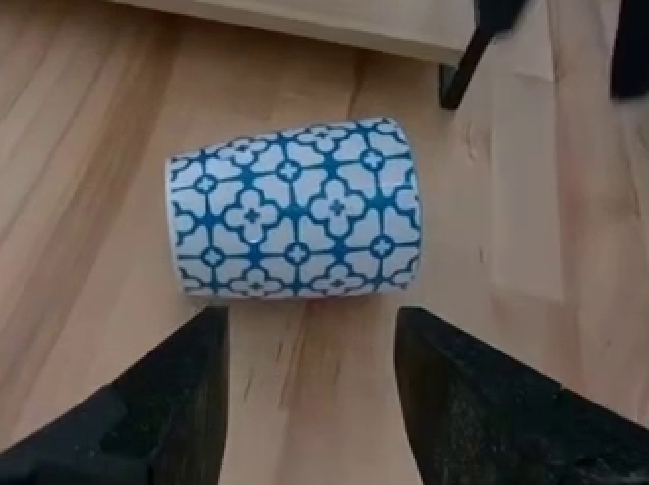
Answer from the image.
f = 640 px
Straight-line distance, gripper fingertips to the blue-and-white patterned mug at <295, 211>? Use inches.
6.2
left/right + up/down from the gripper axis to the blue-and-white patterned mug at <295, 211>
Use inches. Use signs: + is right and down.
[0.1, 1.1]
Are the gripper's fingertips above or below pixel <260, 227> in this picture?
below
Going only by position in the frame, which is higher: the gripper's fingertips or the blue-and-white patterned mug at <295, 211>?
the blue-and-white patterned mug at <295, 211>
